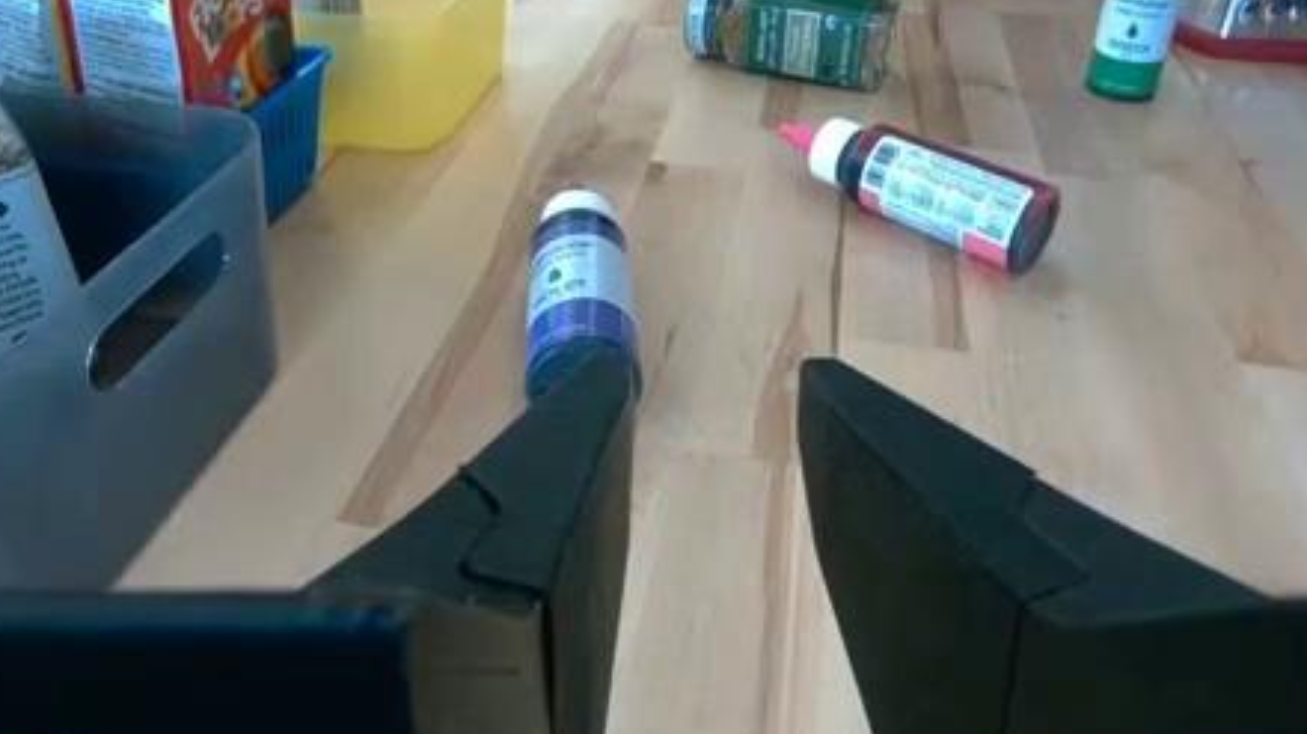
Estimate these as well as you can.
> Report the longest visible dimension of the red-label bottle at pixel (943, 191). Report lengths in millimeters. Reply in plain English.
The estimated length of the red-label bottle at pixel (943, 191) is 123 millimeters.
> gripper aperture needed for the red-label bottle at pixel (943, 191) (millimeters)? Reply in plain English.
For the red-label bottle at pixel (943, 191), the width is 35 millimeters.
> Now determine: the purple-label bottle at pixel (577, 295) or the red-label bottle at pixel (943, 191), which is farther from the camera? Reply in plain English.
Of the purple-label bottle at pixel (577, 295) and the red-label bottle at pixel (943, 191), the more distant from the viewpoint is the red-label bottle.
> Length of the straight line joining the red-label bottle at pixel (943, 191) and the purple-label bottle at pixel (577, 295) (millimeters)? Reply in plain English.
The actual distance between the red-label bottle at pixel (943, 191) and the purple-label bottle at pixel (577, 295) is close to 172 millimeters.
